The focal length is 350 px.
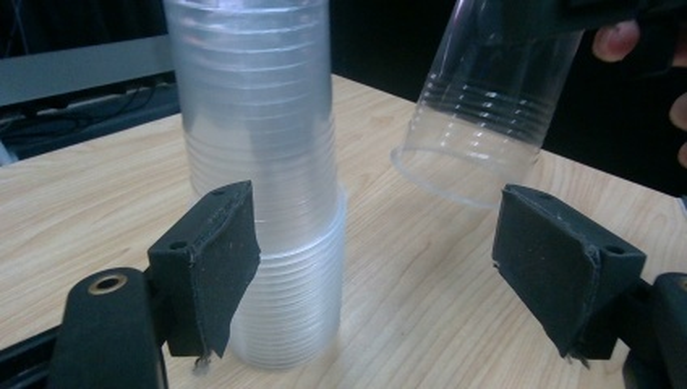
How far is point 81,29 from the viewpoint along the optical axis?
61.45 inches

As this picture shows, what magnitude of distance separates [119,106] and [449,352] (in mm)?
2079

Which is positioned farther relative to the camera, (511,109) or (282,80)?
(511,109)

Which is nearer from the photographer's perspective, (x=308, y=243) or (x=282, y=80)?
(x=282, y=80)

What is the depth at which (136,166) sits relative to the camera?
34.2 centimetres

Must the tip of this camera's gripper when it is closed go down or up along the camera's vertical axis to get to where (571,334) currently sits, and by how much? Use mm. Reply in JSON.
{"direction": "down", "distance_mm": 22}

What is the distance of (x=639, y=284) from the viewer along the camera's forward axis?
0.225 feet

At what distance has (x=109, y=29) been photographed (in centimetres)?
165.4

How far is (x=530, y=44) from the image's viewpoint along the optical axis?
0.13 m

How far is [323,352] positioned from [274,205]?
0.364 feet

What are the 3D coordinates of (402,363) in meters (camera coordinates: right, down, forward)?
(0.033, 0.094, 0.196)

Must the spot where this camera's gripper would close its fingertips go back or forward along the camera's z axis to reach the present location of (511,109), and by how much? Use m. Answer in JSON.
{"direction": "forward", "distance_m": 0.024}

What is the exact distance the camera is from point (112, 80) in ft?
4.73

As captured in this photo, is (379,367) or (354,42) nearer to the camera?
(379,367)

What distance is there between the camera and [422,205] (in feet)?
1.02

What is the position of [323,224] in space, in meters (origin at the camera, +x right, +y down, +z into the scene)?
(-0.009, 0.012, 0.147)

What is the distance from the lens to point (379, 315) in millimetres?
221

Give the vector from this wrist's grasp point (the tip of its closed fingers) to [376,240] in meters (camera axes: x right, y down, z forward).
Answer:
(0.016, 0.028, 0.160)

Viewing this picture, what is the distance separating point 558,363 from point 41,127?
2079mm

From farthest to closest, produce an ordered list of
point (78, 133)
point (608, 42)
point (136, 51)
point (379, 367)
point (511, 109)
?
point (78, 133) → point (136, 51) → point (379, 367) → point (608, 42) → point (511, 109)

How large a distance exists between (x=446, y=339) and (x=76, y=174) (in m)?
0.35

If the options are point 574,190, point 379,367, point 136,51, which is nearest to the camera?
point 379,367

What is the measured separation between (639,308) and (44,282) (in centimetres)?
30.3

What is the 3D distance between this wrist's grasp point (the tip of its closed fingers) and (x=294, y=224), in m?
0.04

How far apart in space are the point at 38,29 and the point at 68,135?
0.43 metres

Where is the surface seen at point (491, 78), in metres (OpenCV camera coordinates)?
(0.057, -0.045, 0.135)

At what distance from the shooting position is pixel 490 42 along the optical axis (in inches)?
5.16
